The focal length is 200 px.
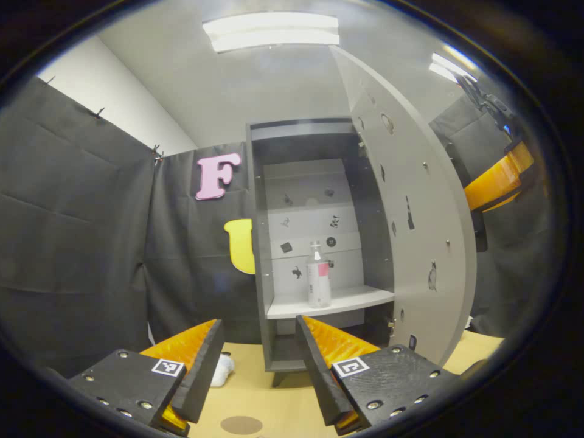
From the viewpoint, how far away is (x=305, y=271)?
2.327 ft

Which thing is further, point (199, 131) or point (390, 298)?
point (199, 131)

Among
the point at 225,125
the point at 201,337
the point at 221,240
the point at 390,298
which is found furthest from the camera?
the point at 225,125

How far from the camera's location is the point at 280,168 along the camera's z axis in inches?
33.22

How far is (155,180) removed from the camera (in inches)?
39.53

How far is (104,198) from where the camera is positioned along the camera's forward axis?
613 millimetres

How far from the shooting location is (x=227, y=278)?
0.851 metres

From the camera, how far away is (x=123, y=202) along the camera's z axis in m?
0.744

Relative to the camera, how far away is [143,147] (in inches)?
36.77

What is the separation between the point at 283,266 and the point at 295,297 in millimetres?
152

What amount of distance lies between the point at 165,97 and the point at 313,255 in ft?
7.775

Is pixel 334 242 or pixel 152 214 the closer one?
pixel 334 242

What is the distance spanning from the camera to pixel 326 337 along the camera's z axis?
0.347 feet

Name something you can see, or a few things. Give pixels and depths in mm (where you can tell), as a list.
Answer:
- pale shelf (351, 299): 497 mm
- light wooden tabletop (266, 389)
- round brown coaster (241, 424)
- narrow grey cabinet (260, 243): 470 mm

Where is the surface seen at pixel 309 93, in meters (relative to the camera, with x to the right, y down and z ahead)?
(0.272, -1.610, 1.799)

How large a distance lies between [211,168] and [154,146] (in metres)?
0.622

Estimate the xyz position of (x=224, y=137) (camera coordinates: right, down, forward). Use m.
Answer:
(-0.912, -1.331, 2.413)

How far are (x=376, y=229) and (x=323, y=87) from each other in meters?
2.026
